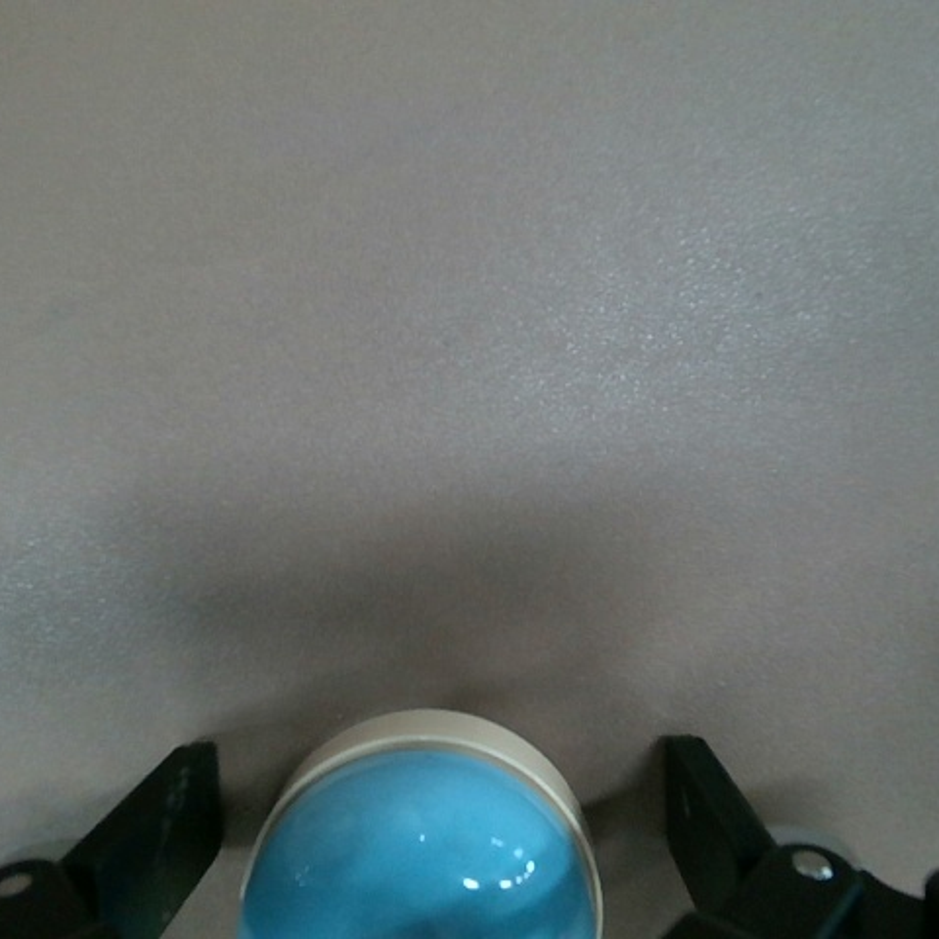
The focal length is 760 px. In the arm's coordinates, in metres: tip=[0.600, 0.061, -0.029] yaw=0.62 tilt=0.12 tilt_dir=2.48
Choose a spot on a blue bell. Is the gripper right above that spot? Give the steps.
Blue bell: pixel (425, 844)
Where the gripper would land: (441, 748)
Offset right in the picture ≈ 0.002 m
Offset up in the picture ≈ 0.003 m
Picture right, in the arm's axes = (cos(yaw), sin(yaw)) = (cos(0.62), sin(0.62)) = (0.814, 0.581)
Picture up, in the arm's axes = (-sin(yaw), cos(yaw)) = (-0.581, 0.814)
Move = offset right * picture right + offset up * picture up = 0.002 * (0.814, 0.581) + 0.003 * (-0.581, 0.814) = (0.000, 0.004) m
Target = tip + move = (0.600, 0.061) + (0.000, 0.004) = (0.600, 0.065) m
Distance to move = sqrt(0.000^2 + 0.004^2) = 0.004 m
Lined up (within 0.02 m)? 0.004 < 0.02, so yes
